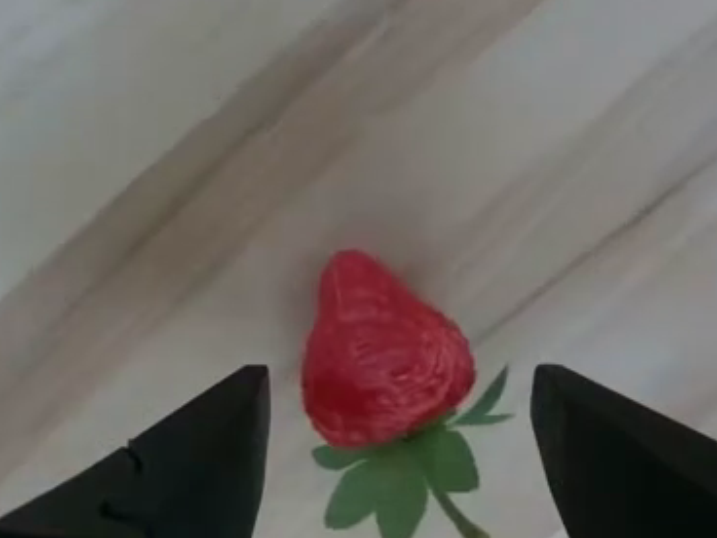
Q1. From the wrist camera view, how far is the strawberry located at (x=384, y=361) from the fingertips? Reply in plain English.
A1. The strawberry located at (x=384, y=361) is located 10 mm from the end effector's fingertips.

